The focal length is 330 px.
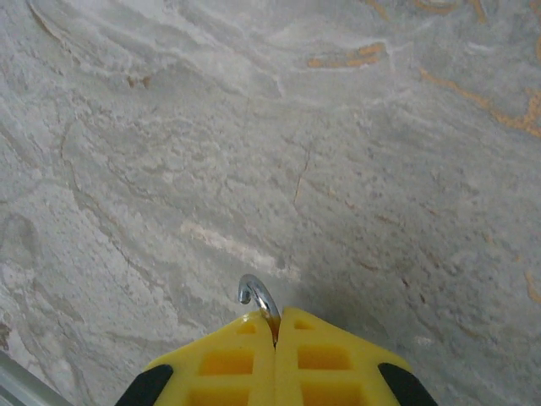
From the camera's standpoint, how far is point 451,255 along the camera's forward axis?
0.10 m

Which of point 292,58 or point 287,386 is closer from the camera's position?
point 287,386

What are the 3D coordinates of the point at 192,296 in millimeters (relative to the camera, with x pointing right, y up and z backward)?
(-33, -38, -135)

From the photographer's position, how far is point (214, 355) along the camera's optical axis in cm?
7.1

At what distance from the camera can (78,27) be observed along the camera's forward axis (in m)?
0.14

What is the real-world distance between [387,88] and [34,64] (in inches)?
6.13

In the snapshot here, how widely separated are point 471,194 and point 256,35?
8.4cm

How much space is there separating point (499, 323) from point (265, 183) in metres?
0.08

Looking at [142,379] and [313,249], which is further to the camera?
[313,249]

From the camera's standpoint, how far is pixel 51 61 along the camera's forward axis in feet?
0.48

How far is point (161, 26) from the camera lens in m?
0.12

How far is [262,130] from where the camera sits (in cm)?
11.5

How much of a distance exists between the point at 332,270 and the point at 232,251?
0.04 m

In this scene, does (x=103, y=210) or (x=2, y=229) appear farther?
(x=2, y=229)

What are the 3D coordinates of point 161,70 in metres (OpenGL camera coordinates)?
(-0.042, 0.051, -0.126)

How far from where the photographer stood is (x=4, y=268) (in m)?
0.18

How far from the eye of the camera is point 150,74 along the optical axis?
0.13 meters
